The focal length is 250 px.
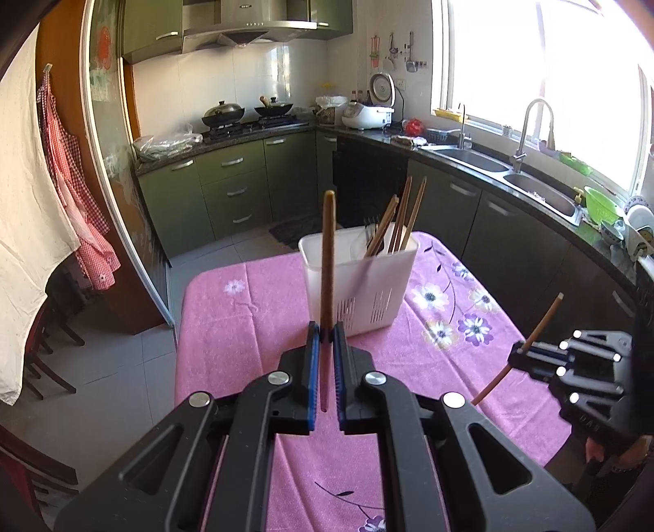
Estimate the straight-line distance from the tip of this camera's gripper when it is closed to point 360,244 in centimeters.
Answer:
21.6

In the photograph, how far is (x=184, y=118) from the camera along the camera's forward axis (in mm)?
1482

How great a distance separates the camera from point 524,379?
28.2 centimetres

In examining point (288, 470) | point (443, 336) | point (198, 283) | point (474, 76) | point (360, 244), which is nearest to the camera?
point (288, 470)

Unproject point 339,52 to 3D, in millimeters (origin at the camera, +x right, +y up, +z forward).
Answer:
(132, 1905, 1608)

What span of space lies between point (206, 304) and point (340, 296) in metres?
0.275

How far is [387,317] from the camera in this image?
373 millimetres

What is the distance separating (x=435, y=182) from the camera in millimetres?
960

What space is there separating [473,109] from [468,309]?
58.96 inches

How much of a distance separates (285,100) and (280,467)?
236.0cm

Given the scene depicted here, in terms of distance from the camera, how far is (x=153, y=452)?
0.133ft

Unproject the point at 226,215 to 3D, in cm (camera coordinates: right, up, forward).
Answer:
(-69.6, 37.6, 167.1)

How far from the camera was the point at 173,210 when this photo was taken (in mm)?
1424

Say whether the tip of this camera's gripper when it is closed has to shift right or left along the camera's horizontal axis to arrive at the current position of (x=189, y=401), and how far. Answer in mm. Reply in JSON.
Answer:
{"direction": "left", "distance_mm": 42}

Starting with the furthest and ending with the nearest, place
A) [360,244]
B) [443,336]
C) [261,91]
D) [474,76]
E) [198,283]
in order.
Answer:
[261,91], [474,76], [198,283], [443,336], [360,244]

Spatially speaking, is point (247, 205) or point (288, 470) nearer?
point (288, 470)

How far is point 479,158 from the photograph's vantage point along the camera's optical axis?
1.052 metres

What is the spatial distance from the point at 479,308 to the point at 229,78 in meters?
2.198

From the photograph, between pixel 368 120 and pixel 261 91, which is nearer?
pixel 368 120

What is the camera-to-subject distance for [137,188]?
1.210 meters

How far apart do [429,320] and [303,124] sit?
5.584 ft

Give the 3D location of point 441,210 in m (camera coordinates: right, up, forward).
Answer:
(0.509, 0.250, 0.995)

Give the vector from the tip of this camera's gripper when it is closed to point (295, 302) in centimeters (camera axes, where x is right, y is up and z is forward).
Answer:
(-5.1, -2.5, 30.7)

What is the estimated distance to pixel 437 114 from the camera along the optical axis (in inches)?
50.28

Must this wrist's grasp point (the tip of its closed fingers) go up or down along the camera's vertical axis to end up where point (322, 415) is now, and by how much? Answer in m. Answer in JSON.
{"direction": "down", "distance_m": 0.154}

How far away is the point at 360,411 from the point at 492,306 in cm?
46.0

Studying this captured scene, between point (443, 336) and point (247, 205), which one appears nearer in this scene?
point (443, 336)
